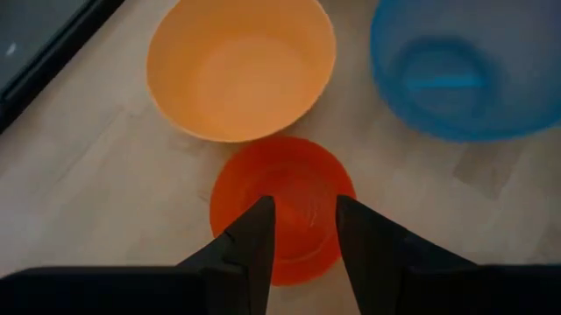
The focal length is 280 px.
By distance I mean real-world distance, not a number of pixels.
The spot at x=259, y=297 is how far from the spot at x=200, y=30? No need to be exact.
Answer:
28 cm
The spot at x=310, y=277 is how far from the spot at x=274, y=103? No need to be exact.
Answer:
17 cm
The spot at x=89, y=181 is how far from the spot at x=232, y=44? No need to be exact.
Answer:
21 cm
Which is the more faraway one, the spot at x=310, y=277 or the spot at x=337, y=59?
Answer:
The spot at x=337, y=59
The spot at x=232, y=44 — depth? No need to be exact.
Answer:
31 cm
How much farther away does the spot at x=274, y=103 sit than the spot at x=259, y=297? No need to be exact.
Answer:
22 cm
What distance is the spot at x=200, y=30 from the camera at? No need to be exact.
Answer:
28 cm
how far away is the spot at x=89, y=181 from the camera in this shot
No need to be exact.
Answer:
30 cm
